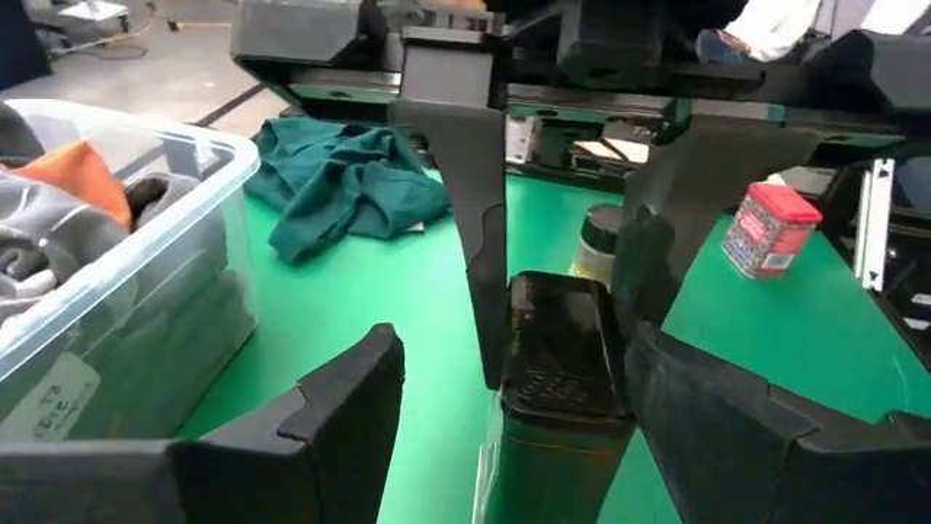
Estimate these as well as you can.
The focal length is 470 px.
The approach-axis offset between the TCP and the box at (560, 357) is 0.5 centimetres.
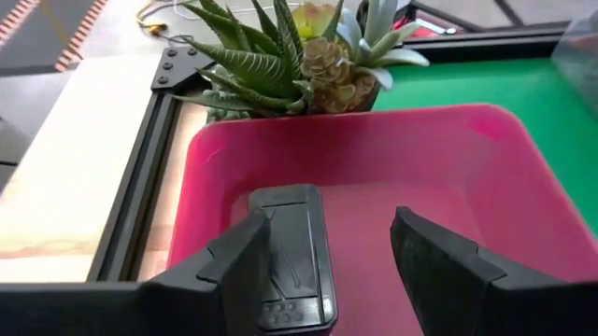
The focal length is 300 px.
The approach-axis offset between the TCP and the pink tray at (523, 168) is 6.4 centimetres.
